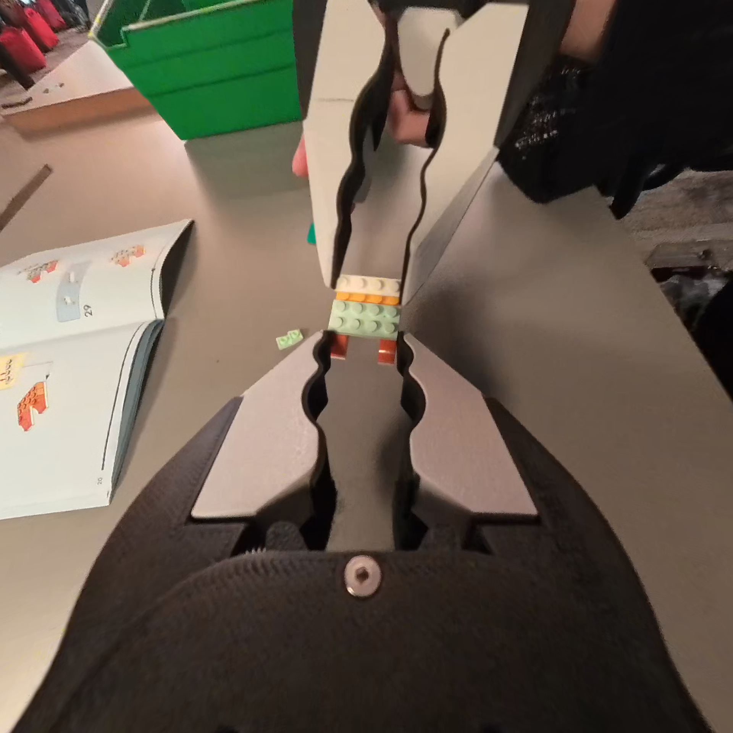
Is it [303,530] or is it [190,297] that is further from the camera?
[190,297]

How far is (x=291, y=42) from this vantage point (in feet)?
0.925

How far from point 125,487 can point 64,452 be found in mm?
48

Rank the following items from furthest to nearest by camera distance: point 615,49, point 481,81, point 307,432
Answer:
point 615,49 > point 481,81 > point 307,432

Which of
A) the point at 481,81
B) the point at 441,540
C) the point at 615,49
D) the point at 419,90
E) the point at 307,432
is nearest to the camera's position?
the point at 441,540

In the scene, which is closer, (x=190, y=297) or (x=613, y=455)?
(x=613, y=455)

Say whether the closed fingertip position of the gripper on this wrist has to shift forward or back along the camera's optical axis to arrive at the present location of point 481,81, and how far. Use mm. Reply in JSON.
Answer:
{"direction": "back", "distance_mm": 46}

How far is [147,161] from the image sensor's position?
367 mm

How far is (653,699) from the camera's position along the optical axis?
41 mm

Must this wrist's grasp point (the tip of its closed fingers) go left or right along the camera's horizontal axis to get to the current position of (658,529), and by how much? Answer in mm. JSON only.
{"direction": "right", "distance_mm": 119}

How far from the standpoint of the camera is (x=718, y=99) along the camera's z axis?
0.179m

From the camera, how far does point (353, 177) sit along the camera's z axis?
0.127 meters

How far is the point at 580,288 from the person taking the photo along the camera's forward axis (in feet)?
0.615

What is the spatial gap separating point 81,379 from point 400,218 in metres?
0.251

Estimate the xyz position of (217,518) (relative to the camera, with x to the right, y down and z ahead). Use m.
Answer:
(-0.030, 0.031, 0.062)

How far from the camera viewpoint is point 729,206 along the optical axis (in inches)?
40.63

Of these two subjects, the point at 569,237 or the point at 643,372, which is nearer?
the point at 643,372

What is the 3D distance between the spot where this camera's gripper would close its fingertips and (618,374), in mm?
131

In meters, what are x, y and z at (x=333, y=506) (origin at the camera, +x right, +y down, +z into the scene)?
(-0.016, 0.068, 0.150)

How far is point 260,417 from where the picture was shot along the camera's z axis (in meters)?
0.086

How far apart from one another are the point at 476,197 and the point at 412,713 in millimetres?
283

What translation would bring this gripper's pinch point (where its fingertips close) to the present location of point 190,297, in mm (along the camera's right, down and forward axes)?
(-137, -38, 87)

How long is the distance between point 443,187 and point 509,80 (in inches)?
1.49

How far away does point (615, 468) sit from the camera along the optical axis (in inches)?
5.46

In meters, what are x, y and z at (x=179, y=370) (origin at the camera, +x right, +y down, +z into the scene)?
(-0.125, 0.003, 0.206)

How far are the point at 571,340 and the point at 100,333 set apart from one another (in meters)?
0.308

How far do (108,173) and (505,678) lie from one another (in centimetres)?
53.8
